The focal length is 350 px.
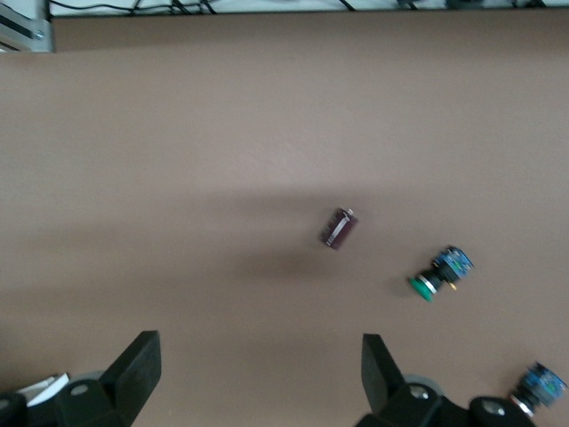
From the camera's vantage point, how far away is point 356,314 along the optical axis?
495 mm

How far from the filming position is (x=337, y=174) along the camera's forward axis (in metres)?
0.472

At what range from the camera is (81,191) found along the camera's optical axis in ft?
1.604

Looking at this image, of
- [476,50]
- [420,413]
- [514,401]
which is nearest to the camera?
[420,413]

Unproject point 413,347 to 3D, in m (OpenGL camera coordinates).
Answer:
(0.185, -0.193, -0.498)

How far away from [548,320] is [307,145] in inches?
16.67

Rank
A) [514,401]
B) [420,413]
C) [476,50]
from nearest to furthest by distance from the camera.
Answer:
1. [420,413]
2. [476,50]
3. [514,401]

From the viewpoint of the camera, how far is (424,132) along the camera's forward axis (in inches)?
18.15

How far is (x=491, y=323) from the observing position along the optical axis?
0.489 meters

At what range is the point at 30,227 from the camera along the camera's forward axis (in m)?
0.498

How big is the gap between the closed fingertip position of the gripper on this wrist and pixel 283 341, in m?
0.363

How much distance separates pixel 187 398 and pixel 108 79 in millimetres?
477

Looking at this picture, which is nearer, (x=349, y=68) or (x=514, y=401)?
(x=349, y=68)

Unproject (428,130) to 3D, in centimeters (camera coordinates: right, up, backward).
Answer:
(19.1, 11.4, -46.0)

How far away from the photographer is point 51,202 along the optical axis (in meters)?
0.492

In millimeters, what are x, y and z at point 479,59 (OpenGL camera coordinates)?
(253, 205, -448)

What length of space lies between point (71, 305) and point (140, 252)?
0.139 metres

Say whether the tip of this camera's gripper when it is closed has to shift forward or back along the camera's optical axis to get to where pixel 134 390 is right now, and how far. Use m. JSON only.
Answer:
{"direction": "back", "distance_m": 0.039}

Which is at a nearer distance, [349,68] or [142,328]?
[349,68]

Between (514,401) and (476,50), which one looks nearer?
(476,50)

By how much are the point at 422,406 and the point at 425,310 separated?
43.2 cm

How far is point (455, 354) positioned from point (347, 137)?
350 millimetres

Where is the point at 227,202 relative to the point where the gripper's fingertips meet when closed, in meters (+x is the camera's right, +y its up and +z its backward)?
(-0.073, 0.077, -0.318)

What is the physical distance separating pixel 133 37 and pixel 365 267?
1.469 ft

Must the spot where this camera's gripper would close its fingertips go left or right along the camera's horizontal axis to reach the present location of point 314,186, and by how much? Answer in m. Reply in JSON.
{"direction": "right", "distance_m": 0.049}

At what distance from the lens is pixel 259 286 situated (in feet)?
1.624

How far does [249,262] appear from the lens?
0.491 meters
